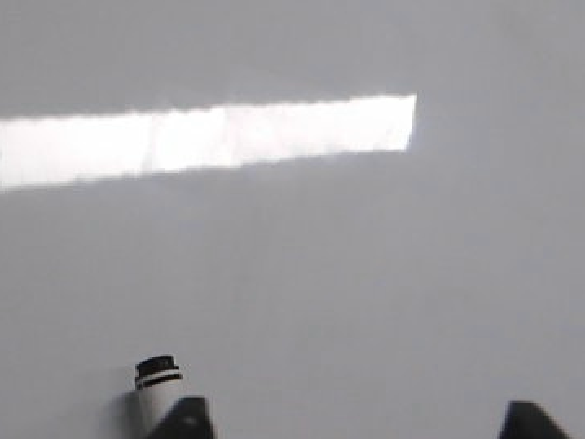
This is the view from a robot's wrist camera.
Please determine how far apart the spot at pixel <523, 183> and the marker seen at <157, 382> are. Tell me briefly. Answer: Estimated: 19.3 cm.
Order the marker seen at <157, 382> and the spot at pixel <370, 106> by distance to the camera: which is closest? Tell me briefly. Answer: The marker seen at <157, 382>, it seems.
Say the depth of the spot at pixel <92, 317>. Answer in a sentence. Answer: That's 28.3 cm.
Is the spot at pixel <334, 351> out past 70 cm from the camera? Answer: No
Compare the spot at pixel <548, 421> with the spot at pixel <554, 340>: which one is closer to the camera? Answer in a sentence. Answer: The nearer one is the spot at pixel <548, 421>.
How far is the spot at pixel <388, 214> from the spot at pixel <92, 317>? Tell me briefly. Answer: 12.7 cm or so.
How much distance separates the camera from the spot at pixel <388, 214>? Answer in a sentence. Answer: The camera is 33.7 cm from the spot at pixel <388, 214>.
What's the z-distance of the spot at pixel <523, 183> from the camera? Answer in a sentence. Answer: Its depth is about 37.0 cm.
